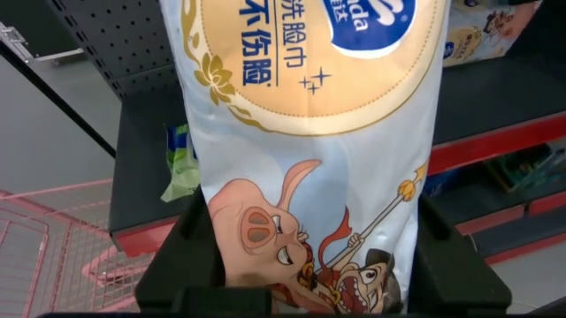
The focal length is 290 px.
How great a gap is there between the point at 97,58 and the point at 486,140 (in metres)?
0.648

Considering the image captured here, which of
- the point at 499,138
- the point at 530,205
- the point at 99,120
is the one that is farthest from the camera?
the point at 99,120

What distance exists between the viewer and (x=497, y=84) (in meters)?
0.476

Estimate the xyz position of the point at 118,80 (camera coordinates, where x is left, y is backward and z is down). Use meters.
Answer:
(0.306, -0.548, -0.154)

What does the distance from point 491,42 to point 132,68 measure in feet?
2.047

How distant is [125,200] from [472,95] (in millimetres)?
561

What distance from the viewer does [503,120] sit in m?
0.430

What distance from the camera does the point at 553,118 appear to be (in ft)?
1.417

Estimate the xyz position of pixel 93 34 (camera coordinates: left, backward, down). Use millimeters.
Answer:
(309, -479, -212)

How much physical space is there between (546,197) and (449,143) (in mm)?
627

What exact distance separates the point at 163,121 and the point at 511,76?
1.968 ft

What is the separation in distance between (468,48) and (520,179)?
1.659 ft

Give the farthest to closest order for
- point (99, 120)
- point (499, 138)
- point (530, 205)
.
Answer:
point (99, 120) > point (530, 205) > point (499, 138)

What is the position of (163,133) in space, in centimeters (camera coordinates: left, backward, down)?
(20.0, -49.7, -4.9)

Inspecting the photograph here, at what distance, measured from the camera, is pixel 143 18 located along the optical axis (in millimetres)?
480

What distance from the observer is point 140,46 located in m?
0.512

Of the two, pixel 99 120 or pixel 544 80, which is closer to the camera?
pixel 544 80

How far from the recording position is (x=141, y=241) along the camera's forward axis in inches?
15.73

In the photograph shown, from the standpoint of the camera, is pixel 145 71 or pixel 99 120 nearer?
pixel 145 71

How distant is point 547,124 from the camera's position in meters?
0.434

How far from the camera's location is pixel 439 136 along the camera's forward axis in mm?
427

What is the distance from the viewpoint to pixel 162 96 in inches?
22.02

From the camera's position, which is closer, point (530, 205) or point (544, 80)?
point (544, 80)
